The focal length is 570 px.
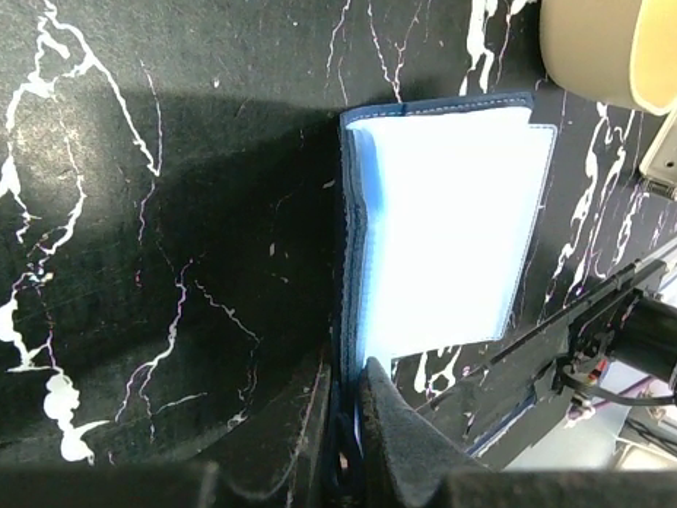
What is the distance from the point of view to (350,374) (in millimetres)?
133

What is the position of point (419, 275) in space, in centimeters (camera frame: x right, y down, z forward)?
(2.9, 0.8, 20.1)

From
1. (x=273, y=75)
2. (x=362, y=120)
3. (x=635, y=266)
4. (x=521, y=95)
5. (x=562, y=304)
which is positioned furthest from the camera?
(x=635, y=266)

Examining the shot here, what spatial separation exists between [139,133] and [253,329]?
7.3 cm

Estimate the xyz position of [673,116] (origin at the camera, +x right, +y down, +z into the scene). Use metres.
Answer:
(0.241, -0.099, 0.409)

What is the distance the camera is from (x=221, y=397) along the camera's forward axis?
181 millimetres

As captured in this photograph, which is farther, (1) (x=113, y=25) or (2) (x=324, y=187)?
(2) (x=324, y=187)

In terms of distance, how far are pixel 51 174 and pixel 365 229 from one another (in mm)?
68

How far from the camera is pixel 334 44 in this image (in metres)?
0.166

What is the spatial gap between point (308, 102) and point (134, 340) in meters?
0.081

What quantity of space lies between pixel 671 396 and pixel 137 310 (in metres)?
0.452

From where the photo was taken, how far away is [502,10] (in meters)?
0.219

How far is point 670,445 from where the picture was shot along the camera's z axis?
29.01 inches

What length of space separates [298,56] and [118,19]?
51mm

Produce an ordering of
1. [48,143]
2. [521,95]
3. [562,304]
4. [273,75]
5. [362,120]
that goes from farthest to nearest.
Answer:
1. [562,304]
2. [521,95]
3. [362,120]
4. [273,75]
5. [48,143]

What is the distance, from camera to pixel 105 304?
141 mm

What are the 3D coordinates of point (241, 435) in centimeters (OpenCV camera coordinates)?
(-1.5, 2.8, 8.8)

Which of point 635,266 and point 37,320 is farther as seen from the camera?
point 635,266

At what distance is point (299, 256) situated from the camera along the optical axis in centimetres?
18.5

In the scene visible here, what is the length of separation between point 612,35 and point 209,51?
15.3cm

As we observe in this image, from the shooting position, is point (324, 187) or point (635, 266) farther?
point (635, 266)

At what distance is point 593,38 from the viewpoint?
0.713ft

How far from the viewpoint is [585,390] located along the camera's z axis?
1.347 feet
